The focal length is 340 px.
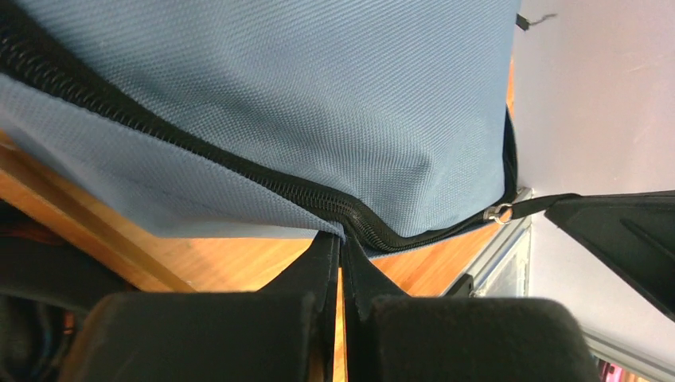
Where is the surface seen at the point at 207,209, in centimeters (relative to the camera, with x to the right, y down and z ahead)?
(-5.0, 0.6, 12.7)

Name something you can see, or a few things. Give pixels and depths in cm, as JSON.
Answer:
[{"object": "zipper", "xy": [239, 170], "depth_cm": 12.3}]

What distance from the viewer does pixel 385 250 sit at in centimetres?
15.7

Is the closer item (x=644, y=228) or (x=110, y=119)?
(x=110, y=119)

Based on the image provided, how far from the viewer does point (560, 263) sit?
2.030 feet

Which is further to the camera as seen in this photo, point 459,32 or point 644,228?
point 644,228

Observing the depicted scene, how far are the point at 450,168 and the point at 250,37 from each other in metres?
0.11

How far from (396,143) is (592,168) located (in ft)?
1.61

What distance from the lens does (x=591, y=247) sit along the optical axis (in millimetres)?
194

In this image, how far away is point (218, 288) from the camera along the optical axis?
0.23 m

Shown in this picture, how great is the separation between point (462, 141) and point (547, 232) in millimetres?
544

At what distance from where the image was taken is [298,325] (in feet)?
0.12

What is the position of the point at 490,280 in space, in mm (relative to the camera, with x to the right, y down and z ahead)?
(234, 137, 544)

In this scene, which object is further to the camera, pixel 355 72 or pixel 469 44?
pixel 469 44

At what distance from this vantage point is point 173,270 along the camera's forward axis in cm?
20.4

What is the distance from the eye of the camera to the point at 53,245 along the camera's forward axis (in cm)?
12.9

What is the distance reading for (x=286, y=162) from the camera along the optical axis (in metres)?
0.13

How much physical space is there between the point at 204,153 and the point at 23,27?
0.183ft
